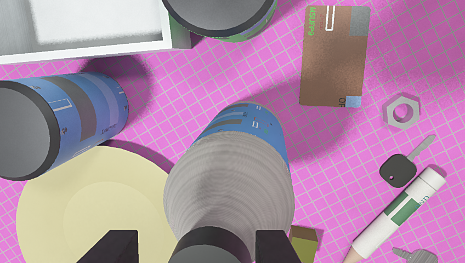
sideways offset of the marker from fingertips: 15.8cm right
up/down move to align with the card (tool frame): 8.2cm up
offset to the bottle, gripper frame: 1.0cm right, 0.9cm up and 4.3cm forward
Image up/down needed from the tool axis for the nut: up
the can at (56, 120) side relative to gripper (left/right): left
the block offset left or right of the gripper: 7.8cm right
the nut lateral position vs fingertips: 16.5cm right
